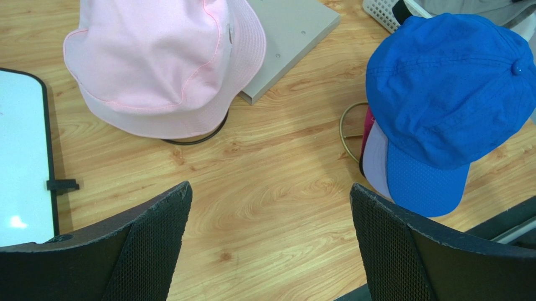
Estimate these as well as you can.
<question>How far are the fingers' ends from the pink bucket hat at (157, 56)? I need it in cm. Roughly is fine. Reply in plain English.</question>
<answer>Close to 17 centimetres.</answer>
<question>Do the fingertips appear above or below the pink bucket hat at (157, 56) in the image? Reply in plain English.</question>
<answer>In the image, the fingertips are below the pink bucket hat at (157, 56).</answer>
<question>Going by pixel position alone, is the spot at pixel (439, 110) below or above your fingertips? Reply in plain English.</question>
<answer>In the photo, the spot at pixel (439, 110) is above the fingertips.</answer>
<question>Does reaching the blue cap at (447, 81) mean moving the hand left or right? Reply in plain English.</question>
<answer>Going by the photo, right.</answer>
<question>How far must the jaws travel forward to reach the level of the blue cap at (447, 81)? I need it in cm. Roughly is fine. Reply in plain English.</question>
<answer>Roughly 16 centimetres.</answer>
